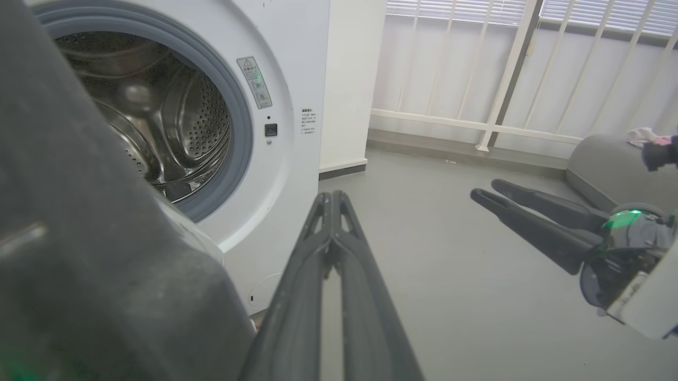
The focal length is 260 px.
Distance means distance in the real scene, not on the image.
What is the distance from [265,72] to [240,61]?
3.9 centimetres

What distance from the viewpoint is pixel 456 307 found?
72.5 cm

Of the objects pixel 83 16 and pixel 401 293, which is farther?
pixel 401 293

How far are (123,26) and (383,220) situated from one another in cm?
93.0

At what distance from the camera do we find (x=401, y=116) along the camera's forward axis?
1.911 meters

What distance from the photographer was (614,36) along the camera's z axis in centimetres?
148.0

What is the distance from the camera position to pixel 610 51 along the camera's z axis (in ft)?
5.044

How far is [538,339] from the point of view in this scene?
0.651 m

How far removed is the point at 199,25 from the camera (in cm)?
33.8

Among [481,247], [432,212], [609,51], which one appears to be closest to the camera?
[481,247]

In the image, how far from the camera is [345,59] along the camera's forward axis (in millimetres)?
1091

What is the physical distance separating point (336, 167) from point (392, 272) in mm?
639

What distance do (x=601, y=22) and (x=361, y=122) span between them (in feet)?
5.537

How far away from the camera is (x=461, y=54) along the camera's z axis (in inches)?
67.57

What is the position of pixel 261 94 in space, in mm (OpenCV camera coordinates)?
(-121, -144, 424)

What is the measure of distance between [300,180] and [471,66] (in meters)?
1.826

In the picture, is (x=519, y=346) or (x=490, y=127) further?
(x=490, y=127)

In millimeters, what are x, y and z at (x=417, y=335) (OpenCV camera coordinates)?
(203, 381, 641)

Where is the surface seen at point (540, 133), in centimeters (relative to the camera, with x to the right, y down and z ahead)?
(151.9, -37.1, 189.2)

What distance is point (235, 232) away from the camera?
512mm

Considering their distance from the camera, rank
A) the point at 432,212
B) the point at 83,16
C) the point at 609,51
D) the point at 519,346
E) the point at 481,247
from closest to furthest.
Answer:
1. the point at 83,16
2. the point at 519,346
3. the point at 481,247
4. the point at 432,212
5. the point at 609,51

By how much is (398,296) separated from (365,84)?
899 mm

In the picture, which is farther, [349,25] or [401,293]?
[349,25]
